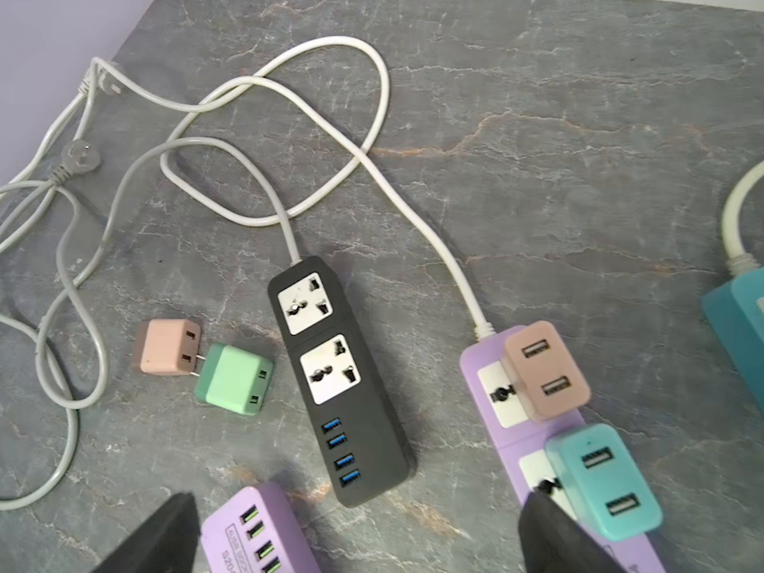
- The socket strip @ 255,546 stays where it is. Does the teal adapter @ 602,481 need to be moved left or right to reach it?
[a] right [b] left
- b
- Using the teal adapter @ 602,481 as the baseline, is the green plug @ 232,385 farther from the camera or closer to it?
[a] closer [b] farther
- b
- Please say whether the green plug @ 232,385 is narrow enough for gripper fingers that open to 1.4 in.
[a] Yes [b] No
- b
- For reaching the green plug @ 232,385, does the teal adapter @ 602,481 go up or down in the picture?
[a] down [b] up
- b
